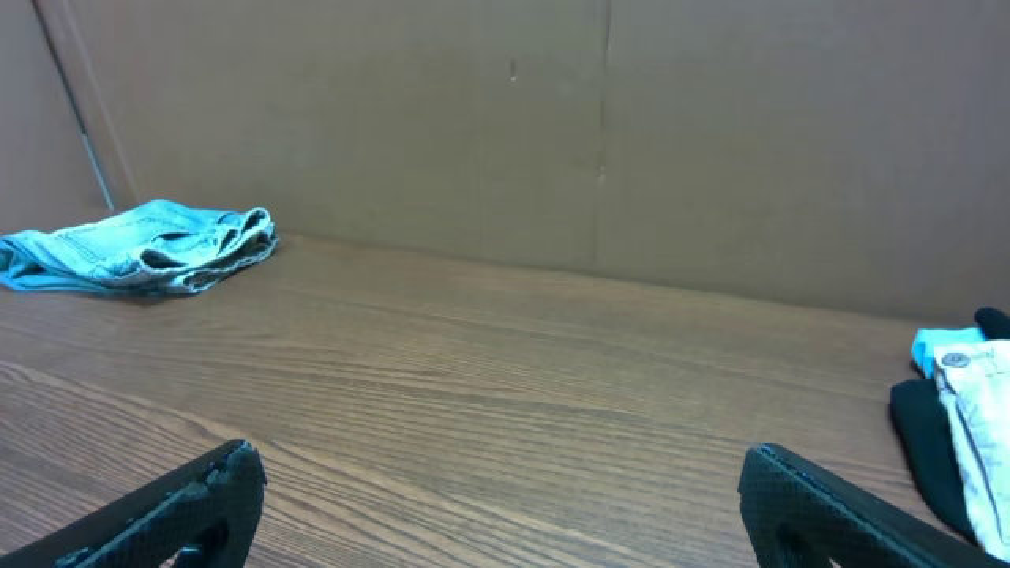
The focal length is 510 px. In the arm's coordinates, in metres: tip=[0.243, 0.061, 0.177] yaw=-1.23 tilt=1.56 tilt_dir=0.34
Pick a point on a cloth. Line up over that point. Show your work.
Cloth: pixel (920, 423)
Where the gripper would land: below the image
Gap right in the image ≈ 0.305 m
Gap up in the image ≈ 0.221 m
Image right, in the arm's axes = (cos(yaw), sin(yaw)) = (cos(-1.23), sin(-1.23)) = (0.334, -0.942)
Image up, in the arm's axes = (-sin(yaw), cos(yaw)) = (0.942, 0.334)
Move = gap right × image right + gap up × image up = 0.305 × (0.334, -0.942) + 0.221 × (0.942, 0.334) = (0.310, -0.213) m
New position = tip + move = (0.243, 0.061) + (0.310, -0.213) = (0.553, -0.152) m
Length of the move = √(0.310² + (-0.213)²) = 0.376 m
Lined up before moving (within 0.02 m)? 0.376 ≥ 0.02, so no
